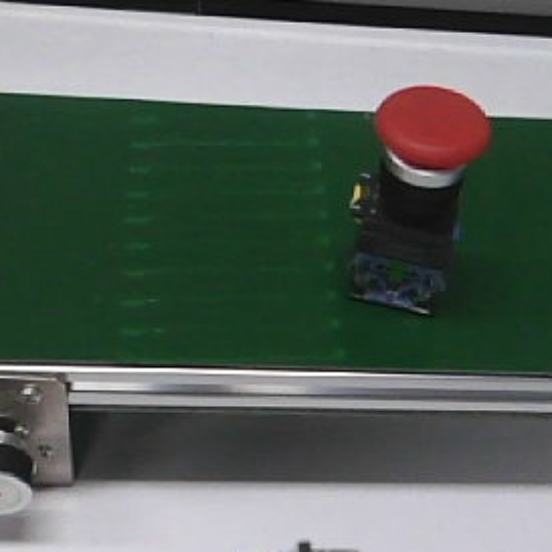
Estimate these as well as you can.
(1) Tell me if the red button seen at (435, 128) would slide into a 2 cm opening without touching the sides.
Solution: no
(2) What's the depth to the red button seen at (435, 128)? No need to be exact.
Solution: 33 cm
